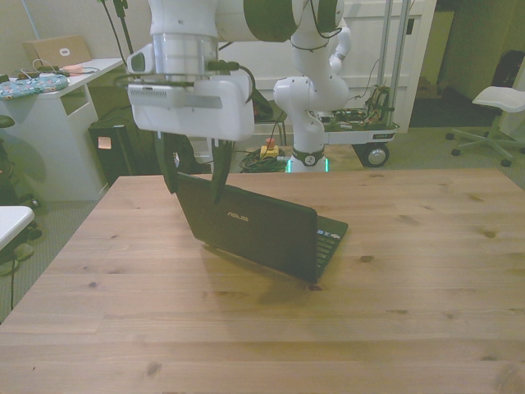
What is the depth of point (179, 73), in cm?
39.3
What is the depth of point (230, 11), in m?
0.425
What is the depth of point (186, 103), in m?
0.429
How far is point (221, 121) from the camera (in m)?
0.406
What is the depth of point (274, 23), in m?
0.415
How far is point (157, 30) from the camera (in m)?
0.383
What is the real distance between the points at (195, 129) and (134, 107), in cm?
11.7
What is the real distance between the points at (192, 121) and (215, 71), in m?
0.071
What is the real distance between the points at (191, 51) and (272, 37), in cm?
11.8
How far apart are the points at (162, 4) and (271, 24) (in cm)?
13.5
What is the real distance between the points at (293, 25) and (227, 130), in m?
0.171
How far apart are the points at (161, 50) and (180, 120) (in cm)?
8.9
